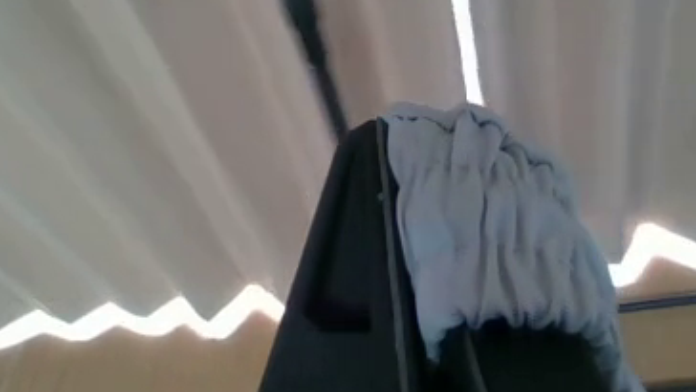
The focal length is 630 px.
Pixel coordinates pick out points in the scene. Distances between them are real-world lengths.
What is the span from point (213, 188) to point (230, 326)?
0.394m

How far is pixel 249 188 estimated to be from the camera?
1046 mm

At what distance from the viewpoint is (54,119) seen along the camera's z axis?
932 mm

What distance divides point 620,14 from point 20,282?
46.89 inches

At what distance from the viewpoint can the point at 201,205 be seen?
1.093 metres

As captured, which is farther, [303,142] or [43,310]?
[43,310]

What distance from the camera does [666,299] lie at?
3.697 feet

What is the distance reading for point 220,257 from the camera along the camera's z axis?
1211 mm

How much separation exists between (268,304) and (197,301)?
0.145 metres

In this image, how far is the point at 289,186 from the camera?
107.1 centimetres

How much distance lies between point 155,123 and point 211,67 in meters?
0.164

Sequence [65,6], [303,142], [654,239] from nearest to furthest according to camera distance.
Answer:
[65,6] < [303,142] < [654,239]

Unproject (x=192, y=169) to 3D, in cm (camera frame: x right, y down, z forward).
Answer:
(-25.6, -4.6, 103.1)

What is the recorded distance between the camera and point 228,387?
1.234 m

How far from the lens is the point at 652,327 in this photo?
1.107 metres

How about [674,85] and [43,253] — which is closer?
[674,85]

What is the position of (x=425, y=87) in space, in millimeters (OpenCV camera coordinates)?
(112, -158, 887)

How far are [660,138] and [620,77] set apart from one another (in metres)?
0.180

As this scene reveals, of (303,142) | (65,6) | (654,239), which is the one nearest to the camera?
(65,6)

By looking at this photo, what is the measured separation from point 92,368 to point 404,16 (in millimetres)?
1011

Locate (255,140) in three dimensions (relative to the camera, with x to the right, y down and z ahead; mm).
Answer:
(-144, -88, 973)

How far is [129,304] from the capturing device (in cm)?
132.3

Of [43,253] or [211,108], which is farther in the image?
[43,253]
